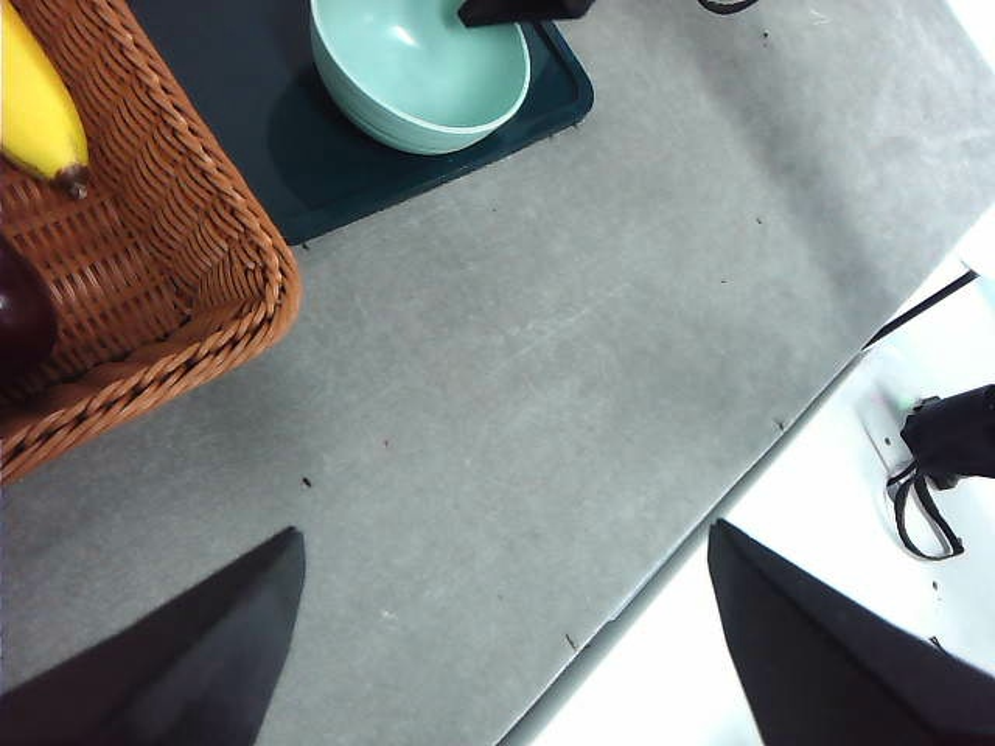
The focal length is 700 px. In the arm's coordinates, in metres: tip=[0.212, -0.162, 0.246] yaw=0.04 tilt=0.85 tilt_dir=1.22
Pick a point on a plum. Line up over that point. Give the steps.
Plum: pixel (19, 319)
Going straight down, the gripper lands at: (310, 629)
Offset right in the image: about -0.122 m
Offset up in the image: about 0.097 m
Image right, in the arm's axes = (cos(yaw), sin(yaw)) = (cos(0.04), sin(0.04)) = (0.999, 0.040)
Image up, in the arm's axes = (-sin(yaw), cos(yaw)) = (-0.040, 0.999)
Move = offset right * image right + offset up * image up = -0.122 * (0.999, 0.040) + 0.097 * (-0.040, 0.999) = (-0.126, 0.092) m
Target = tip + move = (0.212, -0.162) + (-0.126, 0.092) = (0.086, -0.070) m
Length of the move = sqrt((-0.126)^2 + 0.092^2) = 0.156 m
Lined up before the move (within 0.02 m)? 0.156 >= 0.02, so no
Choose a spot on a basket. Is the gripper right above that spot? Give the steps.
Basket: pixel (173, 264)
Going straight down, the gripper lands at: (310, 629)
Offset right in the image: about -0.081 m
Offset up in the image: about 0.151 m
Image right, in the arm's axes = (cos(yaw), sin(yaw)) = (cos(0.04), sin(0.04)) = (0.999, 0.040)
Image up, in the arm's axes = (-sin(yaw), cos(yaw)) = (-0.040, 0.999)
Move = offset right * image right + offset up * image up = -0.081 * (0.999, 0.040) + 0.151 * (-0.040, 0.999) = (-0.087, 0.148) m
Target = tip + move = (0.212, -0.162) + (-0.087, 0.148) = (0.125, -0.014) m
Length of the move = sqrt((-0.087)^2 + 0.148^2) = 0.172 m
Lined up (within 0.02 m)? 0.172 >= 0.02, so no
